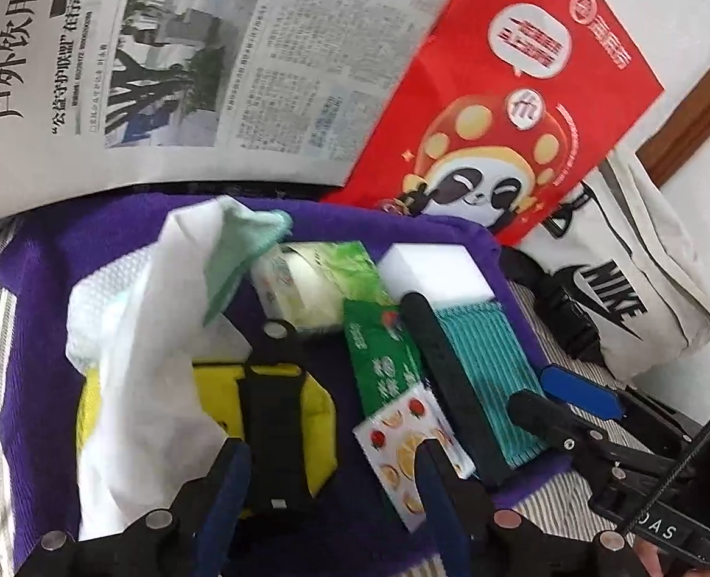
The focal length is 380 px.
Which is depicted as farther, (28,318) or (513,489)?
(513,489)

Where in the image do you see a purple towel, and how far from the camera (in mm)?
(52, 269), 136 mm

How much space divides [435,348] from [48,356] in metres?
0.210

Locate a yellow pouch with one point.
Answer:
(204, 386)

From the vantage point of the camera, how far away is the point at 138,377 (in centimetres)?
9.0

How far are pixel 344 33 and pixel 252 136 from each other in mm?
76

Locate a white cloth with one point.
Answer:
(156,355)

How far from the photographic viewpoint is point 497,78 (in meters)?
0.209

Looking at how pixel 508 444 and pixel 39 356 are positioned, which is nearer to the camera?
pixel 39 356

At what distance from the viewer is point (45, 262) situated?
13.3cm

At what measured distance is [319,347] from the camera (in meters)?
0.206

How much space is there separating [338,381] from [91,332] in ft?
0.425

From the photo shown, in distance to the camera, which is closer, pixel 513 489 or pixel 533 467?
pixel 513 489

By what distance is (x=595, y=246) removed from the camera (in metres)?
0.338

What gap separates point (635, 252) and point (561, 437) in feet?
1.028

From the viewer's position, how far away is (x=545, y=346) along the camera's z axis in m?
0.347

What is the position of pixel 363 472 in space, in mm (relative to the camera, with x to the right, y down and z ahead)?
(5, 93, 175)

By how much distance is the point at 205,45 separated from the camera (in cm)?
14.0

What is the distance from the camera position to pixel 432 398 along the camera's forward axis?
0.682ft

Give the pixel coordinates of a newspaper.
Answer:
(156,50)

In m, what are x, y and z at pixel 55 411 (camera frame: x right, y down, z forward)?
(-0.124, 0.045, 0.112)
